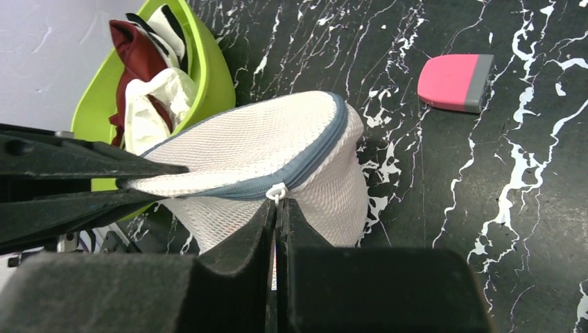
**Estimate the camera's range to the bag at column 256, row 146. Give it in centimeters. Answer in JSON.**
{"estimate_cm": 18.5}

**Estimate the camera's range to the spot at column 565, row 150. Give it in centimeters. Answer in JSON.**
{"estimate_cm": 21.2}

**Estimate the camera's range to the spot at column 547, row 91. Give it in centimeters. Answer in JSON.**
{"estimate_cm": 22.4}

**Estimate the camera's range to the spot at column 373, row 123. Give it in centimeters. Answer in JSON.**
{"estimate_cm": 30.1}

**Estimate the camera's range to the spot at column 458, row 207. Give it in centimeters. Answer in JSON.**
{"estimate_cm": 24.5}

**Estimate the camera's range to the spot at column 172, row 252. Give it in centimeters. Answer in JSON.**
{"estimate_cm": 44.8}

